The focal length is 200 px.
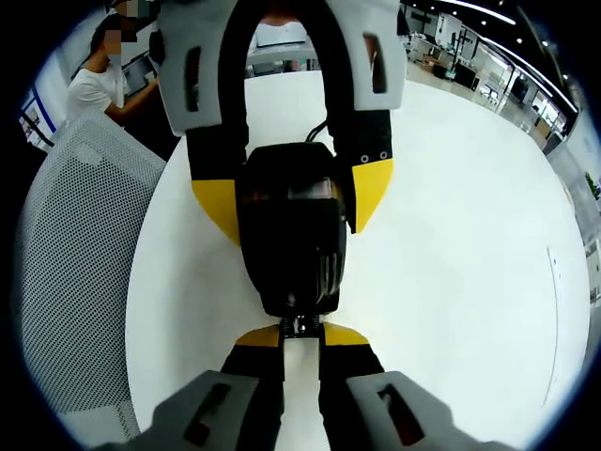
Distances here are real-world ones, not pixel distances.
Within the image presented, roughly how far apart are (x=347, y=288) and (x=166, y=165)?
25.8 cm

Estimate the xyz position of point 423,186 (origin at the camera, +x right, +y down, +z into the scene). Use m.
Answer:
(0.121, -0.046, 0.170)

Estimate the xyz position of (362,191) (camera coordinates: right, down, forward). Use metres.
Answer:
(0.027, -0.019, 0.088)

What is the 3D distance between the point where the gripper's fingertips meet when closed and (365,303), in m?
0.041

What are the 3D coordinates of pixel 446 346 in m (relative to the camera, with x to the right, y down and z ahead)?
(0.111, 0.088, 0.106)

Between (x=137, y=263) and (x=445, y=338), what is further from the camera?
(x=137, y=263)

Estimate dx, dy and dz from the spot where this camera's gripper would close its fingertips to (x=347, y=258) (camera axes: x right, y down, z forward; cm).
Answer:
(2.9, -4.2, 1.7)

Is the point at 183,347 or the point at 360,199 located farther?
the point at 183,347

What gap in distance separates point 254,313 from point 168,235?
0.113 m

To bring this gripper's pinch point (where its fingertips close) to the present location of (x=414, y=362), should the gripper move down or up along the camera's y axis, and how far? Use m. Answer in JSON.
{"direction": "down", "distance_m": 0.032}

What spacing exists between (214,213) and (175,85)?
0.200 feet

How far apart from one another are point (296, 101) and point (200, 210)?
20.9 cm

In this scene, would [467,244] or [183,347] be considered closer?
[183,347]

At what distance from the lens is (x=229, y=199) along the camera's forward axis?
0.081m

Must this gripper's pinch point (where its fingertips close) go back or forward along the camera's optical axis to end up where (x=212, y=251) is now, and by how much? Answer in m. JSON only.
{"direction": "forward", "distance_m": 0.025}

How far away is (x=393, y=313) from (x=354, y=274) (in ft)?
0.136

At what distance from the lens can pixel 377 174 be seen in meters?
0.082

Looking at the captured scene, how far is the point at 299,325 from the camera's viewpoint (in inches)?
4.49

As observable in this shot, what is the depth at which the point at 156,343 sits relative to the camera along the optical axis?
11.5cm

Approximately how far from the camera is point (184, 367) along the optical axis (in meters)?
0.107

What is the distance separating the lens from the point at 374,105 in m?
0.063

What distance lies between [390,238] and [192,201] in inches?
7.32

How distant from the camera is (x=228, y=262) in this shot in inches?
5.73

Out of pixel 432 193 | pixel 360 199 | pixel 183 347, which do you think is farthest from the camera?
pixel 432 193

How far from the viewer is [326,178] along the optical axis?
72mm

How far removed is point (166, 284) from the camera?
13.9 cm

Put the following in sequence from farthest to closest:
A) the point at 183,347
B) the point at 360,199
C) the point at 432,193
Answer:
the point at 432,193
the point at 183,347
the point at 360,199
